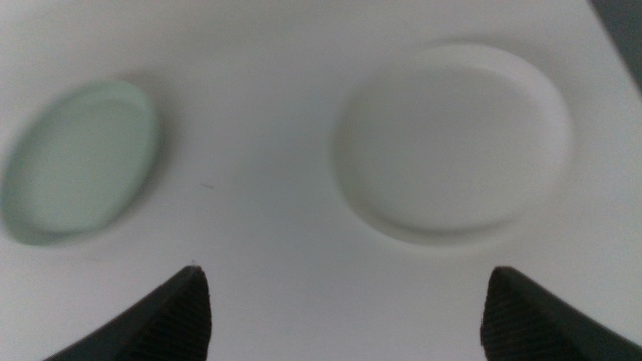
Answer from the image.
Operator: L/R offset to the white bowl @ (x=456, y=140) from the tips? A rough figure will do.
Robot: My estimate is 10 cm right.
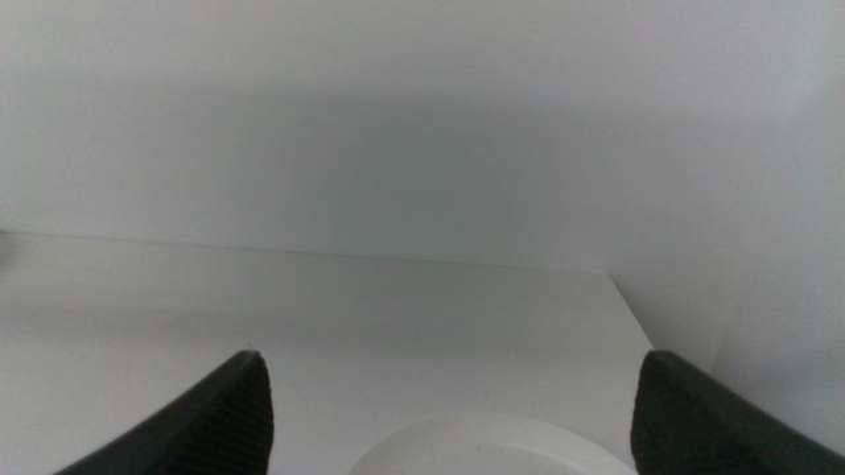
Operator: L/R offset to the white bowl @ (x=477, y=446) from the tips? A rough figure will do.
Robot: My estimate is 3 cm right.
